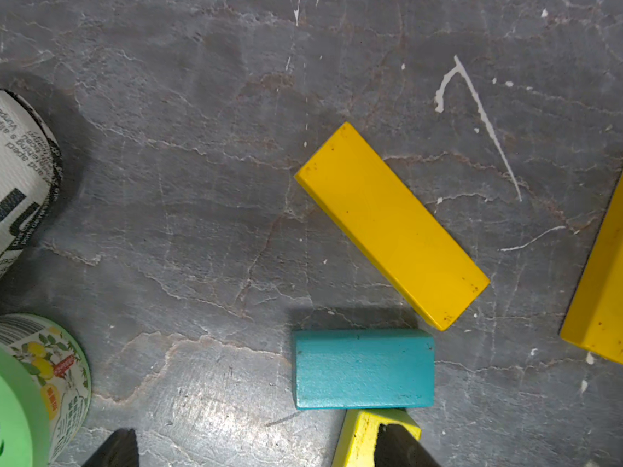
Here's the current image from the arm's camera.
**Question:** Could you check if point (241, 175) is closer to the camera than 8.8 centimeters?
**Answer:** No.

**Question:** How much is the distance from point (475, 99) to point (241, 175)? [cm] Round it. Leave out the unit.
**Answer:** 11

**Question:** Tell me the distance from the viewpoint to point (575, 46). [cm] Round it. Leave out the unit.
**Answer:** 20

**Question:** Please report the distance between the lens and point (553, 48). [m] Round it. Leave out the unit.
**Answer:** 0.19

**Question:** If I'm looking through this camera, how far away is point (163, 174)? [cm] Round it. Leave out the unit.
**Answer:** 16

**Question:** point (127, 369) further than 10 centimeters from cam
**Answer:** Yes.

